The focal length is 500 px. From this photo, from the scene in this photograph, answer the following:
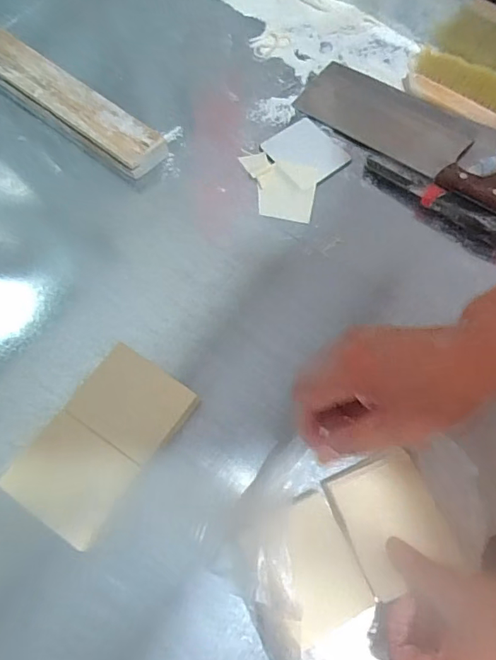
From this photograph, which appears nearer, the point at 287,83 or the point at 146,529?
the point at 146,529

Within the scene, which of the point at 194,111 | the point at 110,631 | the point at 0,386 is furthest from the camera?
the point at 194,111

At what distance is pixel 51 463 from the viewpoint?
433mm

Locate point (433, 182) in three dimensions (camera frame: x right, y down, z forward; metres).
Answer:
(0.209, -0.167, 0.540)

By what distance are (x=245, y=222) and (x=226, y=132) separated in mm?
131

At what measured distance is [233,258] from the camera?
52.5 centimetres

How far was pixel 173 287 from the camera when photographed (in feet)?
1.686

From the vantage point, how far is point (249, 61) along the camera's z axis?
0.637m

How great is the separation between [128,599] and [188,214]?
1.198ft

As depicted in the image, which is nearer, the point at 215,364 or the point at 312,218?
the point at 215,364

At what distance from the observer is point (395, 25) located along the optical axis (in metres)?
0.666

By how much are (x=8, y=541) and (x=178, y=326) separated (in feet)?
0.743

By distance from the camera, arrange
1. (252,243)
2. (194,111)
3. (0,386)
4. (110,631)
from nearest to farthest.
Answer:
(110,631)
(0,386)
(252,243)
(194,111)

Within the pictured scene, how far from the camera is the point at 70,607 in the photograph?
0.417 meters

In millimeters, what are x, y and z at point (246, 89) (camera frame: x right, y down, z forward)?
(-2, -307, 614)

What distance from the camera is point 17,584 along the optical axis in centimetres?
42.4

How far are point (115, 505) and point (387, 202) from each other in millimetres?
413

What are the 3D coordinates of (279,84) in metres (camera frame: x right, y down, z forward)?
(0.041, -0.317, 0.619)

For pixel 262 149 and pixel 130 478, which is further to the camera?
pixel 262 149

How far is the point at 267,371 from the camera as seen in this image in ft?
1.584

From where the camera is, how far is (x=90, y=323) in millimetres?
496

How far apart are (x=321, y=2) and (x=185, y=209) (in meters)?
0.396

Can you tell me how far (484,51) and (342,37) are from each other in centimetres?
19.0
